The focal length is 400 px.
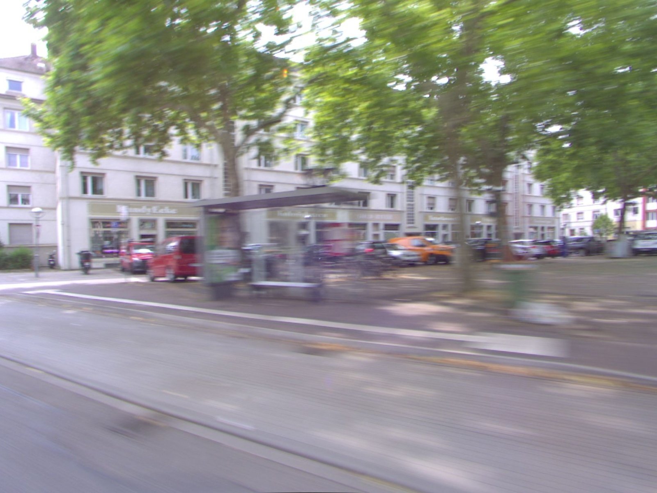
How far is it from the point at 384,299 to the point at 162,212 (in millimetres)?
24859

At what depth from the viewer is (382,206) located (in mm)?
43787

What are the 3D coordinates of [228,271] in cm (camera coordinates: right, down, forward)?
(-272, 65, 1080)

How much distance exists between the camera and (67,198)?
26.7 metres

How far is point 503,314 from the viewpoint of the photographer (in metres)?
7.83

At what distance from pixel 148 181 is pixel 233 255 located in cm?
2295

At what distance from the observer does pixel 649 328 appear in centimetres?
649

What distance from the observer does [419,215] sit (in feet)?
155

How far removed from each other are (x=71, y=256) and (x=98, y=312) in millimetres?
20974

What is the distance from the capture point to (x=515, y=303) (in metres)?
6.71

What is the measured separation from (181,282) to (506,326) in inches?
500

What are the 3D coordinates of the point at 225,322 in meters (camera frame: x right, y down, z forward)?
(-2.00, 1.42, 7.70)

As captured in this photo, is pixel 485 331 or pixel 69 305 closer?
pixel 485 331

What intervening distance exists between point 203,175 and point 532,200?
49706mm

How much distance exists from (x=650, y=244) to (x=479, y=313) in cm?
3091

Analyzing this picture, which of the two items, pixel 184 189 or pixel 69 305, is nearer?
pixel 69 305

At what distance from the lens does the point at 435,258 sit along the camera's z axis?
24202 mm

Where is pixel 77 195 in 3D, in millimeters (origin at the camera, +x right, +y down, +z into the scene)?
(-17300, -3385, 27035)

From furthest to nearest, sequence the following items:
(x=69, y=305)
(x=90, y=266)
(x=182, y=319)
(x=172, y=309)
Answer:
(x=90, y=266) → (x=69, y=305) → (x=172, y=309) → (x=182, y=319)

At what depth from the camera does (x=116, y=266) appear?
2854 cm

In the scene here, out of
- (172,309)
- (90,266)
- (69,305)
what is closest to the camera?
(172,309)

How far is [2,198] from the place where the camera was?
102 feet

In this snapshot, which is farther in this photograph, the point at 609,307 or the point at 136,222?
the point at 136,222
